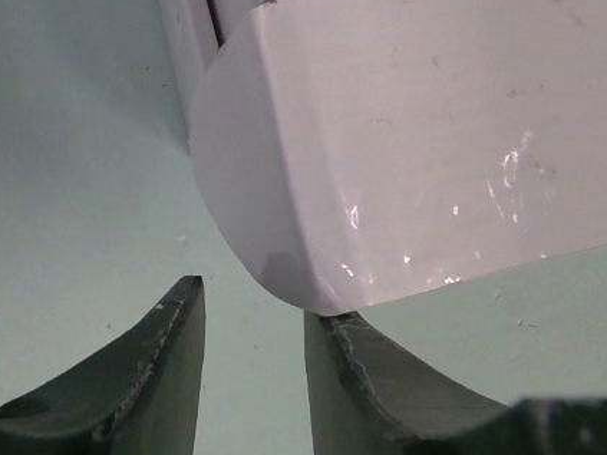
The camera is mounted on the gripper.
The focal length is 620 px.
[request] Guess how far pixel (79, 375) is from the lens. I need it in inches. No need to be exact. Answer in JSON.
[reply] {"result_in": 3}
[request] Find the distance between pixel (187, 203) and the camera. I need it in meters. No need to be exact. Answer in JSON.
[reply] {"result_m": 0.20}
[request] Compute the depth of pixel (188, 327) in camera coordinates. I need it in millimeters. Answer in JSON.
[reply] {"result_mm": 115}
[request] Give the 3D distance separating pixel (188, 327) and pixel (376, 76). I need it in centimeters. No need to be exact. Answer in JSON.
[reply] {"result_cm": 6}
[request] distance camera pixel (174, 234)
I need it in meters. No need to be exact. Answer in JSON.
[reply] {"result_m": 0.20}
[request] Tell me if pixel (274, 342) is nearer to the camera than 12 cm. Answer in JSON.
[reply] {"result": false}
